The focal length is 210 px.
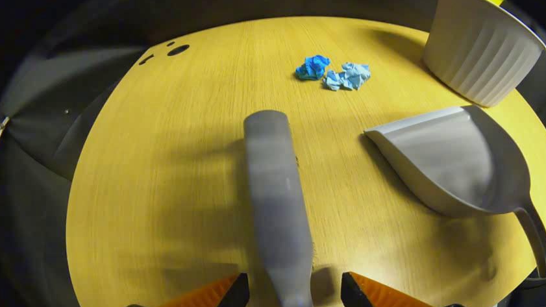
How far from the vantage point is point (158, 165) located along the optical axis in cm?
21.6

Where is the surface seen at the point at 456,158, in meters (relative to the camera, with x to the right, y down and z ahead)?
(0.216, -0.005, 0.176)

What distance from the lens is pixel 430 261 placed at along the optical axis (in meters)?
0.124

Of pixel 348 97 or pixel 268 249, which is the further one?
pixel 348 97

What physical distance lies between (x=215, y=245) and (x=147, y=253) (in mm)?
82

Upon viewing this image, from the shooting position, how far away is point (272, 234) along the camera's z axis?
11.2cm

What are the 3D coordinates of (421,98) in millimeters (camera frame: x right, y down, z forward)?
(207, -100, 236)

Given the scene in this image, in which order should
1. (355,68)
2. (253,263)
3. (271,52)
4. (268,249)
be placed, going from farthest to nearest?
(271,52) → (355,68) → (253,263) → (268,249)

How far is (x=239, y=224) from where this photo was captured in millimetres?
169

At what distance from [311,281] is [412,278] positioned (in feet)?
0.311

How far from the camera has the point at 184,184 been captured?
0.646ft

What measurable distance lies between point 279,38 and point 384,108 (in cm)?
25.6

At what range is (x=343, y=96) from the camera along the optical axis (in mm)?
243

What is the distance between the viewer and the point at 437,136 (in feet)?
0.642

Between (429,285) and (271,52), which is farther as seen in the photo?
(271,52)

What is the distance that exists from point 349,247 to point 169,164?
207mm

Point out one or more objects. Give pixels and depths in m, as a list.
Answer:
- small broom [279, 219]: 0.116 m
- grey dustpan [451, 161]: 0.175 m
- wooden desktop [152, 206]: 0.188 m

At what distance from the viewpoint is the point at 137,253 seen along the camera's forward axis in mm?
161
